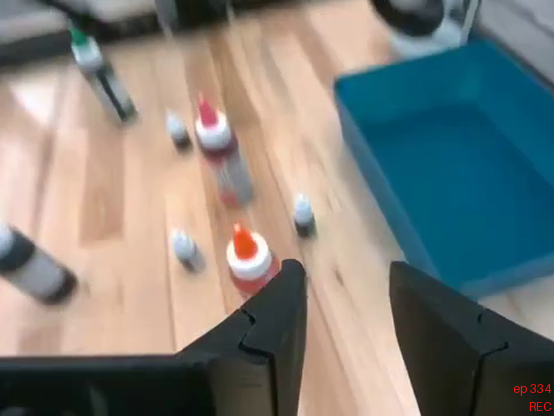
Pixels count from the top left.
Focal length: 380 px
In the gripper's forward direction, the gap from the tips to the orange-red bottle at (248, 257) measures 5 inches.
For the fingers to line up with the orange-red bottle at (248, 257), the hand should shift 2 inches to the left.
